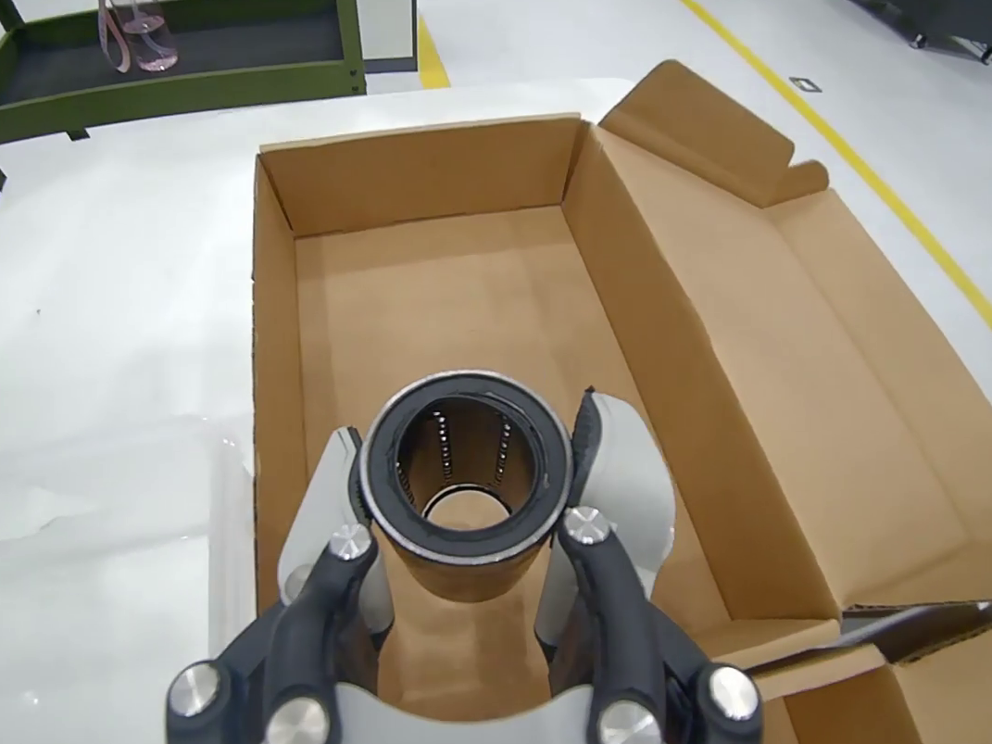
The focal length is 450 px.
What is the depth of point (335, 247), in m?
0.317
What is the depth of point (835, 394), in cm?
24.6
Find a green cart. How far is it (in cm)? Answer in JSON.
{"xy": [184, 91], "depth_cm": 66.6}
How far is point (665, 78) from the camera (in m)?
0.269
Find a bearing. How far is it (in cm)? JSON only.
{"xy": [462, 542], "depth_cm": 9.7}
